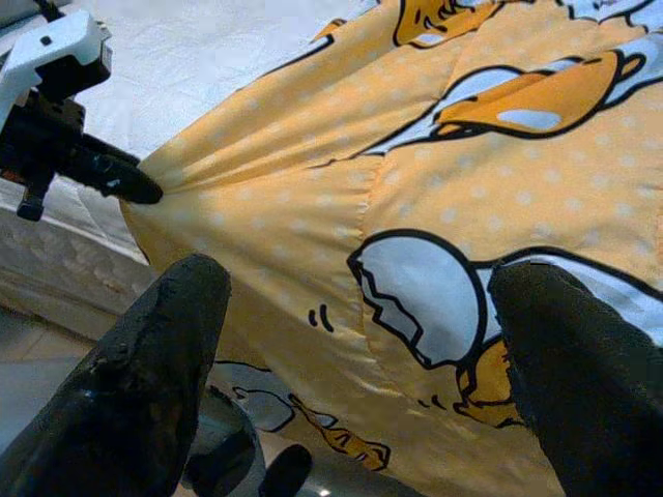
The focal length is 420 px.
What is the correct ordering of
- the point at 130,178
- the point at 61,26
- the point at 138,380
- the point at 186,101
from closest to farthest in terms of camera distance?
the point at 138,380, the point at 61,26, the point at 130,178, the point at 186,101

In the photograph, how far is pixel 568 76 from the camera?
0.313m

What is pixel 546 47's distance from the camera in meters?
0.372

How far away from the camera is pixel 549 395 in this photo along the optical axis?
7.9 centimetres

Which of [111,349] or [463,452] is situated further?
[463,452]

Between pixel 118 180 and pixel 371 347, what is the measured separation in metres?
0.223

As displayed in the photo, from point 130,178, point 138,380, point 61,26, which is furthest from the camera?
point 130,178

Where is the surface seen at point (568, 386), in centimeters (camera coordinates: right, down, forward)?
(4.2, 2.5, 7.3)

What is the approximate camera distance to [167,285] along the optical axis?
0.265 feet

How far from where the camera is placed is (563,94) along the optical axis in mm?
306

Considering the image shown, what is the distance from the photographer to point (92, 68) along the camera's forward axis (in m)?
0.222

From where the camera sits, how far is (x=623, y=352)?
6.5cm

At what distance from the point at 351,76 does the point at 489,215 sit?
0.194m

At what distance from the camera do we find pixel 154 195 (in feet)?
1.028

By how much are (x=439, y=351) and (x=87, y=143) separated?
11.04 inches

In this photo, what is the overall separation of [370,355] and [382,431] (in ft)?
0.338

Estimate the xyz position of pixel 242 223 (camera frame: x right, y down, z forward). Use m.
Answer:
(-0.067, -0.016, 0.318)

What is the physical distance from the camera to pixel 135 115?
51.3cm

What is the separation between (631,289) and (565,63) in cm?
19.9

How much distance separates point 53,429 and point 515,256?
0.869 ft

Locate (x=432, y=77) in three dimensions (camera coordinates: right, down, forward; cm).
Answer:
(9.0, -14.8, 36.6)

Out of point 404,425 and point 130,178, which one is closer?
point 130,178

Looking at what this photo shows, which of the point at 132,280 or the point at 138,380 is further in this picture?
the point at 132,280
